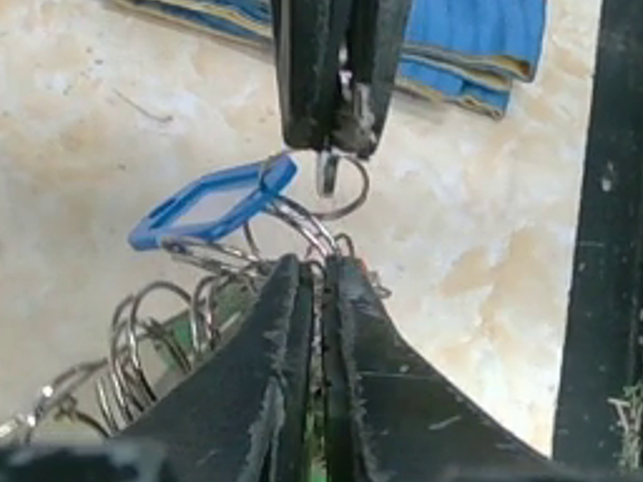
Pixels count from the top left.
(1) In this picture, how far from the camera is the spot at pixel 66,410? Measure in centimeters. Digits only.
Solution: 32.6
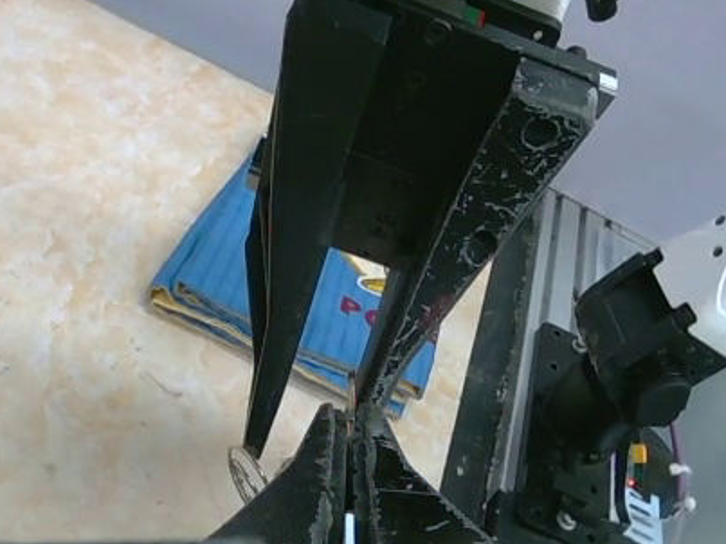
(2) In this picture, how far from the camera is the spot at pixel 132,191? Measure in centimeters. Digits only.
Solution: 53.3
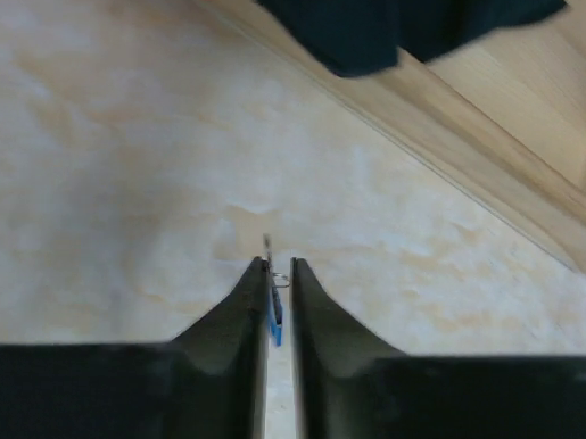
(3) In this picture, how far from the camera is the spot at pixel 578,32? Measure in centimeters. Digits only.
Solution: 35.6
